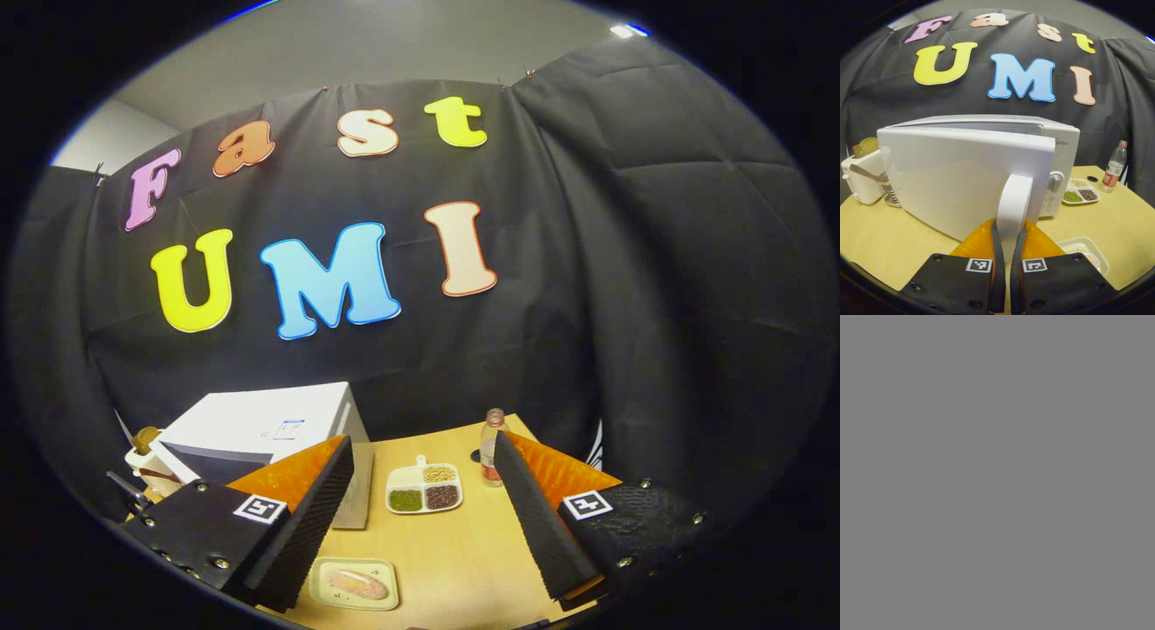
I want to know how far the microwave door handle at (1014, 205) is from the camera. I need it in cm. Roughly is fine.
Answer: 10
Estimate the camera's range to the spot at (1038, 257). I need it in cm. Roughly is fine.
Answer: 7
Compute the depth of the spot at (1029, 255) in camera coordinates. I need it in cm. Roughly is fine.
Answer: 7
Distance from camera to the spot at (1019, 124): does it exceed 10 cm?
Answer: yes
